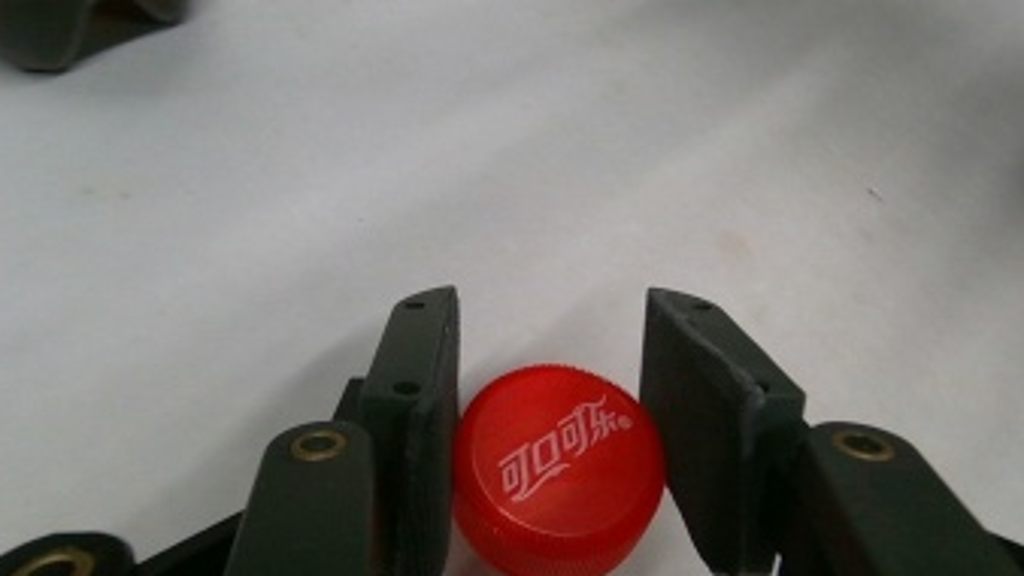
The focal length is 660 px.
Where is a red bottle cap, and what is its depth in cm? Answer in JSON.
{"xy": [558, 474], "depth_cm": 8.7}
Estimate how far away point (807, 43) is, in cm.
18.7
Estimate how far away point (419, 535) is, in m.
0.080
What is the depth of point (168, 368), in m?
0.108
